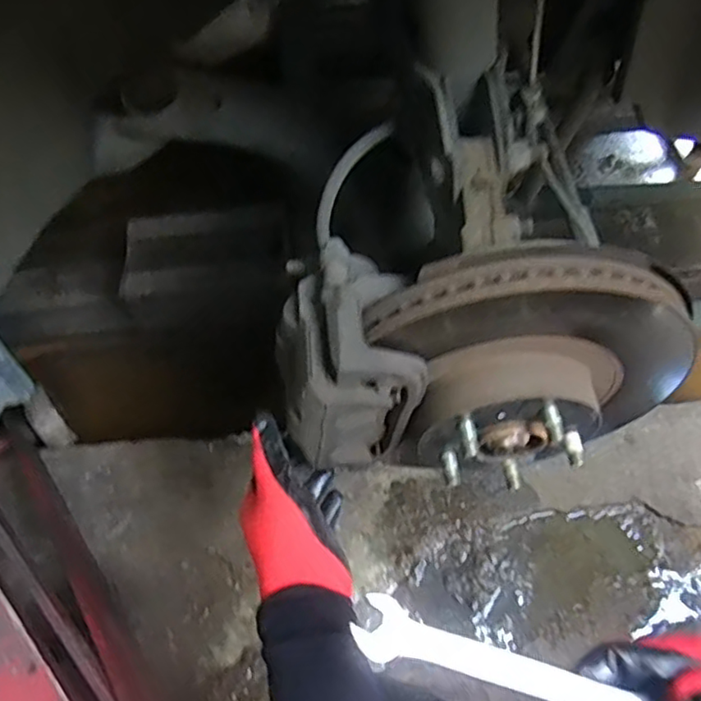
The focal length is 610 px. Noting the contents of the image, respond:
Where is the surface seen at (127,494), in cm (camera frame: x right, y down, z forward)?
(-30.0, 19.4, 82.0)

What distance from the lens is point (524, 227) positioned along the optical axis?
0.465 meters

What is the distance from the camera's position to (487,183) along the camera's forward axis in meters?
0.411

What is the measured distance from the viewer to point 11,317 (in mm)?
898

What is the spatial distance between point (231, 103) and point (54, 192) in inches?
8.29

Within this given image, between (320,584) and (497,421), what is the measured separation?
16.6 centimetres

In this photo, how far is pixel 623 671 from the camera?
328mm

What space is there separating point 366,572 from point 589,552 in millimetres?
278

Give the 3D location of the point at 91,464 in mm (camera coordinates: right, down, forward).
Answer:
(-356, 156, 837)

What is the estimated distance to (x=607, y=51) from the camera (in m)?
0.613

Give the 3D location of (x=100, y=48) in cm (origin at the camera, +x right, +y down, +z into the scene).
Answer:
(-21.9, -26.5, 53.3)

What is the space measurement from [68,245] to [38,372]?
0.218 metres

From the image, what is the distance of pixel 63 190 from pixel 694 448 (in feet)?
2.666

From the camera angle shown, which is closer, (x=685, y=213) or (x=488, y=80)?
(x=488, y=80)

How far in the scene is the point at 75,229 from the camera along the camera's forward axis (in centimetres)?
104.0

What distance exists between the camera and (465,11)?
0.387 m

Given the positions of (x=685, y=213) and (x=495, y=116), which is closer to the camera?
(x=495, y=116)

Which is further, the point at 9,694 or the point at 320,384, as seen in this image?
the point at 9,694

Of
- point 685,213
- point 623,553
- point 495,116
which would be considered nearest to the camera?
point 495,116

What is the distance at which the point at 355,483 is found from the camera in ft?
2.649

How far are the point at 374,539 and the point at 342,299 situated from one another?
46.5 cm

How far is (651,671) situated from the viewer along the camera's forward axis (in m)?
0.325

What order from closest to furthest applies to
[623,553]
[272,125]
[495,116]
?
[495,116]
[272,125]
[623,553]
